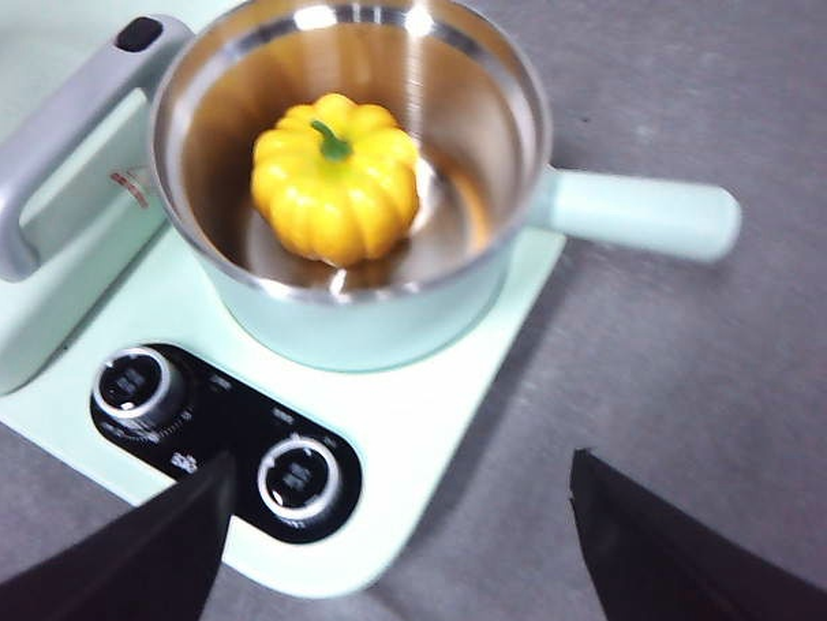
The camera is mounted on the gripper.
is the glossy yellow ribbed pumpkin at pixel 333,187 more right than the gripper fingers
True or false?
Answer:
False
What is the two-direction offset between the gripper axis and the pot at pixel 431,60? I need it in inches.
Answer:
Right by 0.5 in, then up by 3.3 in
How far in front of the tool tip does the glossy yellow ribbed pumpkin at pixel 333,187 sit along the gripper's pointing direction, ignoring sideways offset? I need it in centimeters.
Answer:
17.4 cm
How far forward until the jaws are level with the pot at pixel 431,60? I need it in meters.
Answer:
0.200 m
